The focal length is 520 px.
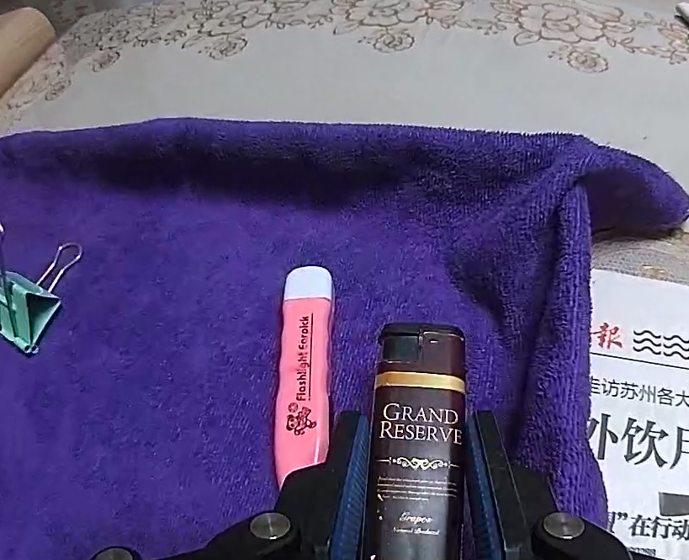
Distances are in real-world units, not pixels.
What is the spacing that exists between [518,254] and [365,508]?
0.089 meters

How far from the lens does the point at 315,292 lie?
165mm

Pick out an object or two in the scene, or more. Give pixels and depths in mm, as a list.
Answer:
- lighter [416, 480]: 111 mm

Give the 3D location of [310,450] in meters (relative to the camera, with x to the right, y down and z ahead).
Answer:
(-0.010, 0.046, 0.137)

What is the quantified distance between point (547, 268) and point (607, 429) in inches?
2.10

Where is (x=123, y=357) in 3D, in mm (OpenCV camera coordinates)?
(-83, 28, 179)

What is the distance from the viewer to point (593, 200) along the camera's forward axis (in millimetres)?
154

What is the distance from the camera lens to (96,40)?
0.380m

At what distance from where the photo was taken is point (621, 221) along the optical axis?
168 millimetres

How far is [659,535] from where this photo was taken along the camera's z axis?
0.116 m

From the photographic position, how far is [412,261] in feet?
0.586

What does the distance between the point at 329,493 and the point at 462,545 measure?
51mm

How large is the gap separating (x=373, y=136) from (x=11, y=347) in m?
0.176

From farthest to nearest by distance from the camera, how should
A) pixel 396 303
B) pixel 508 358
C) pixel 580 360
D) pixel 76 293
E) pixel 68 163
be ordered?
pixel 68 163 > pixel 76 293 > pixel 396 303 > pixel 508 358 > pixel 580 360

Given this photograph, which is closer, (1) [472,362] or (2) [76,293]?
(1) [472,362]

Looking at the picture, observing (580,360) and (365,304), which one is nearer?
(580,360)

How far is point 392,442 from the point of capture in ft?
0.380

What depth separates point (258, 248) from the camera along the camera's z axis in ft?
0.643
